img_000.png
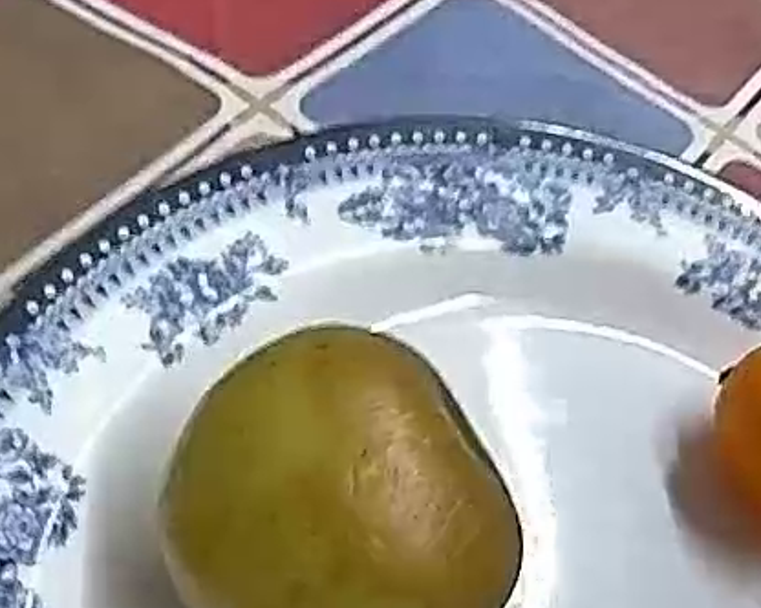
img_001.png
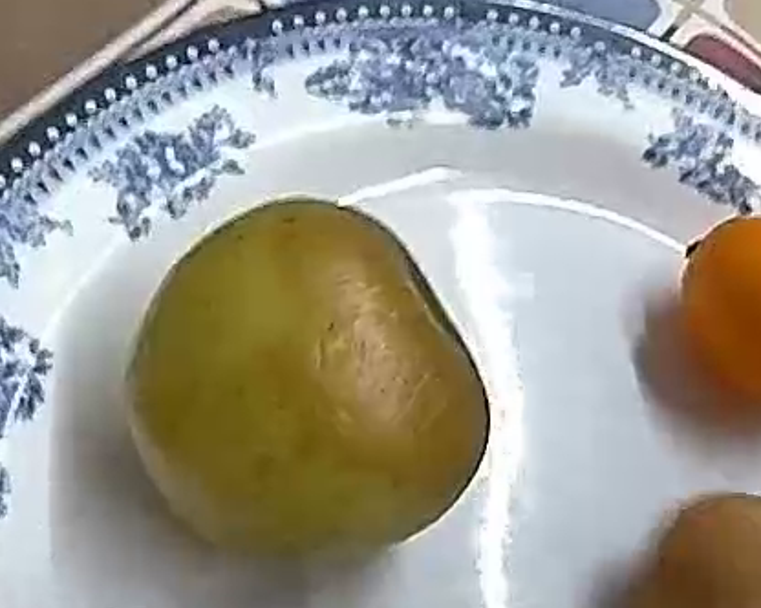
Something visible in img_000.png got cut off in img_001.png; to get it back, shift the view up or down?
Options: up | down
up
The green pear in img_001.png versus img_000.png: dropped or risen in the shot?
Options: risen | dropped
risen
